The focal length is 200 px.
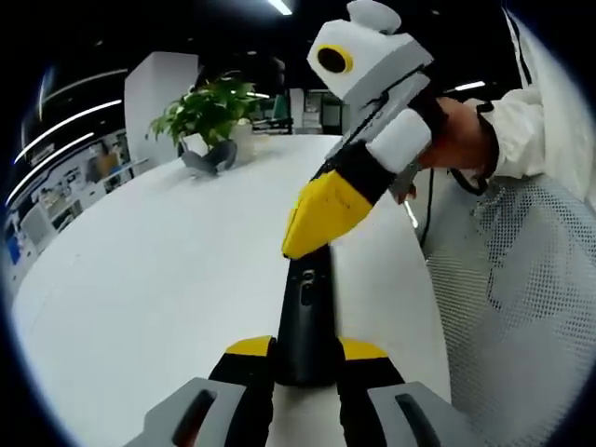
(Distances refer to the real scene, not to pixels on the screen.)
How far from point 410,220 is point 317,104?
6.312 meters

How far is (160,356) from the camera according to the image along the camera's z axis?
10.0 centimetres

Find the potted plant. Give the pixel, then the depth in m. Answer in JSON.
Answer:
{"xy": [210, 113], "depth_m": 0.427}

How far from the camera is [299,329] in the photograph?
0.108 metres

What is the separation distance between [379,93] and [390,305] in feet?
0.532

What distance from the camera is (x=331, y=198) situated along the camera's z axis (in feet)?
0.279

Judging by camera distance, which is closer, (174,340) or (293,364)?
(293,364)

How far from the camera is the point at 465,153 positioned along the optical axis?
0.098 meters

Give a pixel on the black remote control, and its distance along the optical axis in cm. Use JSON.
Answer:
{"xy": [305, 317], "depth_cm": 11.4}

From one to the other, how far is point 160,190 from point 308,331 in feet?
1.809

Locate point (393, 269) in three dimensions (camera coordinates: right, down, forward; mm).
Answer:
(85, 30, 182)

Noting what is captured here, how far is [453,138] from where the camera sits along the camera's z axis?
94mm

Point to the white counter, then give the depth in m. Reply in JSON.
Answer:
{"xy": [158, 279], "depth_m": 0.166}

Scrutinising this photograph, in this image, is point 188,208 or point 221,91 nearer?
point 188,208

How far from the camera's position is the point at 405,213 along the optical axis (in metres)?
0.280

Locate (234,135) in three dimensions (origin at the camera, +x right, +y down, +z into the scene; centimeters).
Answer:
(-22.1, -31.0, 49.9)

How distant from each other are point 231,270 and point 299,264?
3.09 inches

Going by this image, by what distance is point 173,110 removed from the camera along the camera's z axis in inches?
16.33

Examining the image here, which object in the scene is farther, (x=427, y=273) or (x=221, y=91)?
(x=221, y=91)

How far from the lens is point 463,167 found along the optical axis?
112 millimetres
